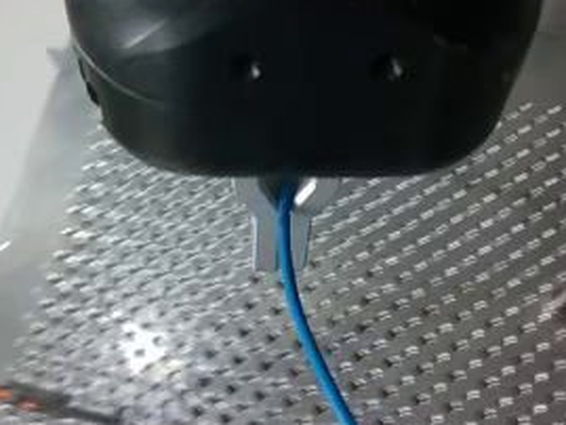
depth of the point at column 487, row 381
Along the camera's viewing axis, the point at column 487, row 381 is 0.423 metres out.
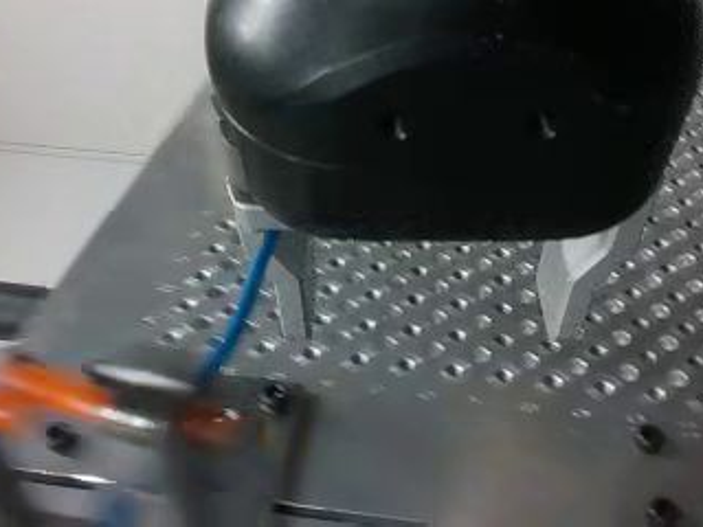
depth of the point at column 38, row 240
Along the camera's viewing axis, the point at column 38, row 240 is 1.435 metres out.
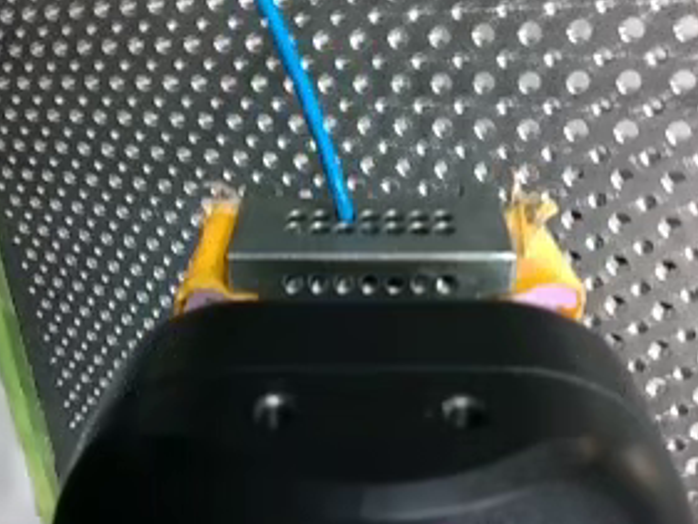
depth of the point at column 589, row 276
Along the camera's viewing axis, the point at column 589, row 276 is 0.342 metres out.
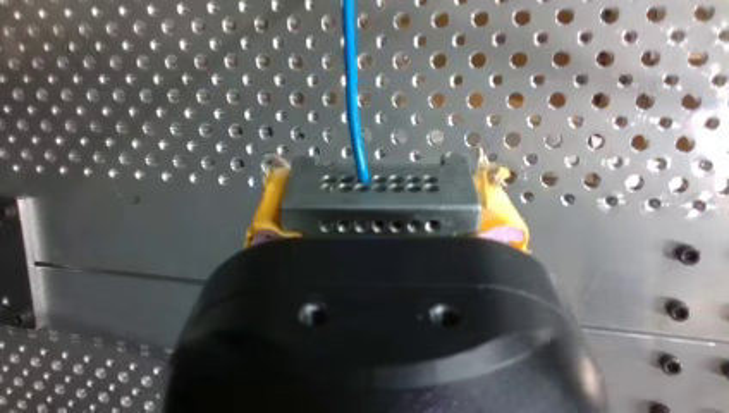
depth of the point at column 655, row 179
Along the camera's viewing axis, the point at column 655, row 179 is 0.255 metres out.
